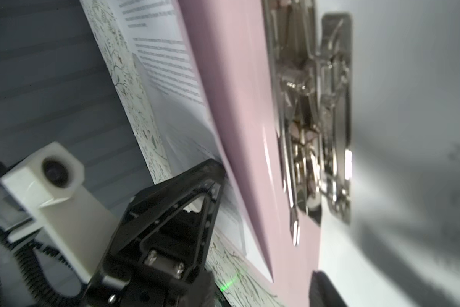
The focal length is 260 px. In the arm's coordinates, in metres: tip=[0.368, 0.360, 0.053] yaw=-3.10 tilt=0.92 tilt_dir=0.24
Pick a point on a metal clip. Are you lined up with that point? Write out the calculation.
Metal clip: at (309, 94)
Spot straight below the gripper: (327, 228)
Gap right in the picture ≈ -0.015 m
Gap up in the picture ≈ 0.057 m
Picture right, in the arm's axes = (cos(yaw), sin(yaw)) = (cos(-3.10), sin(-3.10)) = (-0.999, -0.042)
Picture up, in the arm's axes = (-sin(yaw), cos(yaw)) = (0.042, -0.999)
Move = gap right × picture right + gap up × picture up = -0.015 × (-0.999, -0.042) + 0.057 × (0.042, -0.999) = (0.017, -0.056) m
Target = tip + move = (0.368, 0.360) + (0.017, -0.056) = (0.385, 0.304) m
Length of the move = √(0.017² + (-0.056)²) = 0.059 m
Lined up (within 0.02 m)? 0.059 ≥ 0.02, so no
